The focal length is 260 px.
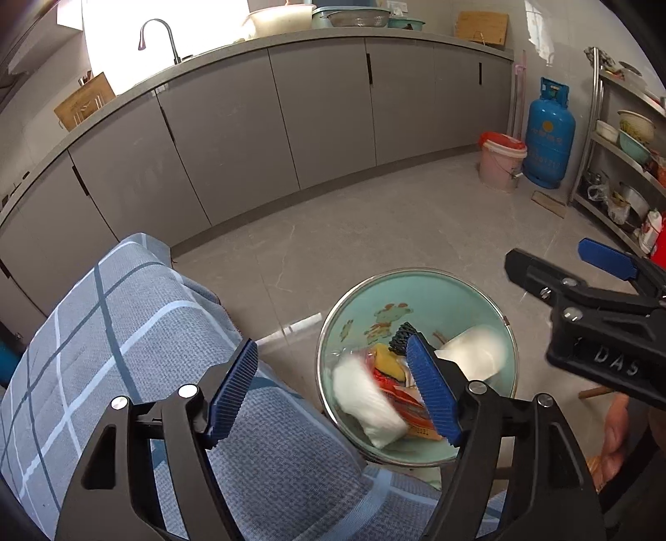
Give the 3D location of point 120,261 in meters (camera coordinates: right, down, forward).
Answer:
(-0.282, -0.016, 0.261)

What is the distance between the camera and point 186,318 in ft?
0.61

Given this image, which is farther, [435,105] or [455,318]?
[435,105]

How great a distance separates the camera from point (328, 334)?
25.7 centimetres

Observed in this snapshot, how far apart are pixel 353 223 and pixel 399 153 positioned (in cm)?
51.5

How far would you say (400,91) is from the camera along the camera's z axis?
0.94 meters

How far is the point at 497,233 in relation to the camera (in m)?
0.89

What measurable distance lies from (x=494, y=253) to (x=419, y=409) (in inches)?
31.33

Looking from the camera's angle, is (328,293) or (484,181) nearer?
(328,293)

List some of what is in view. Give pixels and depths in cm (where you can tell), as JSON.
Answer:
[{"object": "blue checked cloth", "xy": [125, 333], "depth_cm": 17.6}, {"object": "metal shelf", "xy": [624, 166]}, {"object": "paper cup", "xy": [475, 353]}, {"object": "white tissue wad", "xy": [366, 405]}]

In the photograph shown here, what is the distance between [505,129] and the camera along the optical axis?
133.9cm

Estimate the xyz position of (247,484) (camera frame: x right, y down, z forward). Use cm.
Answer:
(-4.4, 11.2, 9.6)

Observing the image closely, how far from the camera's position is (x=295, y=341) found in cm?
71.6

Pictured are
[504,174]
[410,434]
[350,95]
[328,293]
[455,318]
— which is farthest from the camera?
[504,174]

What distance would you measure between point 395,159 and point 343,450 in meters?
1.32

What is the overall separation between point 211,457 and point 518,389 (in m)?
0.73

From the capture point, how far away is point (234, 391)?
0.08 meters

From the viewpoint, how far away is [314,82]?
0.79m
